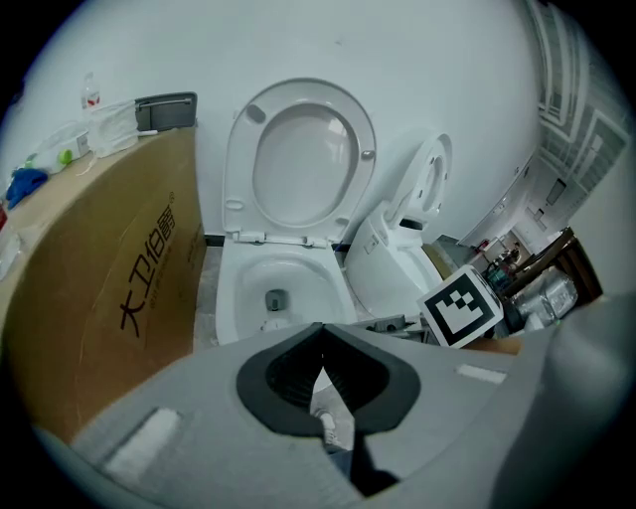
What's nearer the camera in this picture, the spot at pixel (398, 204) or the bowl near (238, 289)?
bowl near (238, 289)
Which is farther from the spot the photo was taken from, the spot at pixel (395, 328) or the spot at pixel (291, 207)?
spot at pixel (291, 207)
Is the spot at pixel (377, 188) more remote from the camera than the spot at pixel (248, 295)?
Yes
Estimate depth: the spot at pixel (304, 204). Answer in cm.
38.8
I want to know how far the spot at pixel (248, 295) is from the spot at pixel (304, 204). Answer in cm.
32.2
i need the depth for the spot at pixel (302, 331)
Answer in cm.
9.1
